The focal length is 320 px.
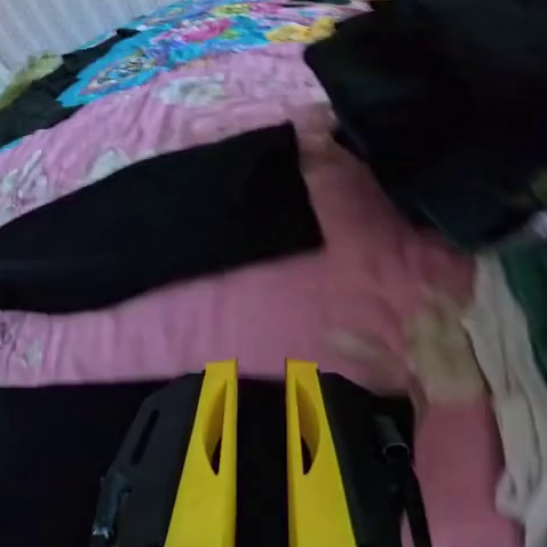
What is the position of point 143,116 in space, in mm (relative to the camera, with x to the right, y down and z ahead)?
(-230, -302, 547)

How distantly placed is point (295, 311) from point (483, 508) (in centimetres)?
22.6

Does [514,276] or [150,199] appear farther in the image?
[150,199]

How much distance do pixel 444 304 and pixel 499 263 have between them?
6.4 centimetres

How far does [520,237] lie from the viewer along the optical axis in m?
0.247

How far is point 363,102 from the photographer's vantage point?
0.738 ft

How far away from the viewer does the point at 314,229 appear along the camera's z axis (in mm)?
325

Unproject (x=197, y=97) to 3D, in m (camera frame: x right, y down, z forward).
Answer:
(-0.128, -0.318, 0.536)

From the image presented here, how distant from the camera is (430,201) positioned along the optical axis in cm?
27.5

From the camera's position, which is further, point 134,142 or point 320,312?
point 134,142

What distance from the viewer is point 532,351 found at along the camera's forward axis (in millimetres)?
199

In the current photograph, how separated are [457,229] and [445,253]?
1.34 inches

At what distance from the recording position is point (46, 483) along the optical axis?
227 millimetres

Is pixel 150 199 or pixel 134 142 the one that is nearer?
pixel 150 199

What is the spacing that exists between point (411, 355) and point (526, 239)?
15.3cm

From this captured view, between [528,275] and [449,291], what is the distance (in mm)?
73

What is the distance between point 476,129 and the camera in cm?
21.0

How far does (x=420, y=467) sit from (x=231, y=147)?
1.372 ft

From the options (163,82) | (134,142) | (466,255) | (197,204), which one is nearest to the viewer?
(466,255)

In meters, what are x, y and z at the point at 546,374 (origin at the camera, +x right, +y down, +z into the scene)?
(0.201, 0.058, 0.177)

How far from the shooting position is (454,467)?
0.188 meters

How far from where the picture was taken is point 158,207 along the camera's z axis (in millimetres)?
380

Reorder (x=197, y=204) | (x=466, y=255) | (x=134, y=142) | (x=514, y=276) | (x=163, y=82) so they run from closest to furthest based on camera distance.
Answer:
(x=514, y=276)
(x=466, y=255)
(x=197, y=204)
(x=134, y=142)
(x=163, y=82)
